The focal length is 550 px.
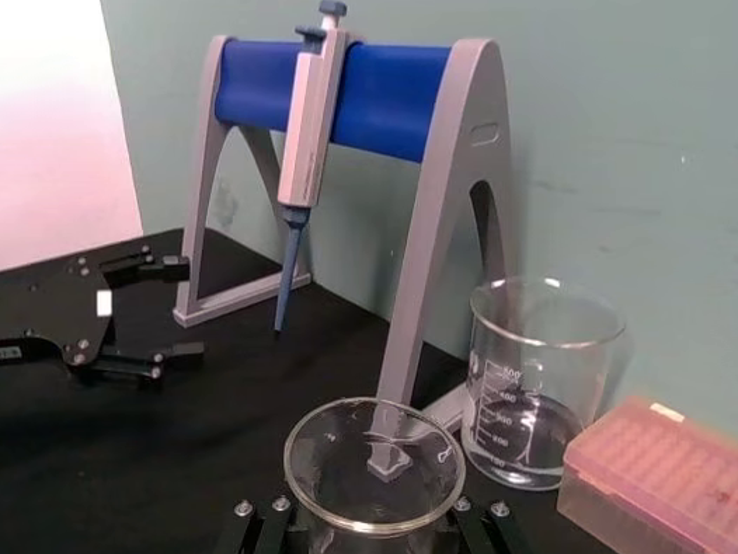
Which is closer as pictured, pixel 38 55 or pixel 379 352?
pixel 379 352

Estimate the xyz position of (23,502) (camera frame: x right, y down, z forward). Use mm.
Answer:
(-226, 148, 345)

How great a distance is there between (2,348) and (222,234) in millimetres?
516

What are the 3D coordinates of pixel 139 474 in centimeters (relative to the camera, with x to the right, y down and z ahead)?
(-15.9, 13.7, 37.1)

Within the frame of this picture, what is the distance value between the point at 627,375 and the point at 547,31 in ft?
0.80

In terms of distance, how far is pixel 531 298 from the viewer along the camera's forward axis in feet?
1.29

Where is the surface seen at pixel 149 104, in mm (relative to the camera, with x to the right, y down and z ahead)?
(-356, -280, 881)

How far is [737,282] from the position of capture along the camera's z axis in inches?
13.05

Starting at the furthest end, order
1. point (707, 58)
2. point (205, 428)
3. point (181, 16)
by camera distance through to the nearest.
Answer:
point (181, 16), point (205, 428), point (707, 58)

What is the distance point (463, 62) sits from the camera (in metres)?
0.31

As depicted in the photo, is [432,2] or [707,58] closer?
[707,58]

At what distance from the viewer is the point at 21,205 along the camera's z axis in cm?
92.5

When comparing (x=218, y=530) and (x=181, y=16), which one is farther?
(x=181, y=16)

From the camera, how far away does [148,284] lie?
0.65 metres

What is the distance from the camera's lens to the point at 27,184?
0.92 metres

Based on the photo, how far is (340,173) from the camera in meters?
0.57

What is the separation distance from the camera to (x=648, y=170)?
0.35 meters

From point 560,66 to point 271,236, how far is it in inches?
17.38

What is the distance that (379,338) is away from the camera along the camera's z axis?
54.5 centimetres

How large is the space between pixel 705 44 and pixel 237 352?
42.0 centimetres

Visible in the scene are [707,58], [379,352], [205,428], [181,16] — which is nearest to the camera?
[707,58]

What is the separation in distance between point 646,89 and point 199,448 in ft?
1.25

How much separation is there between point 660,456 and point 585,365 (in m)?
0.07
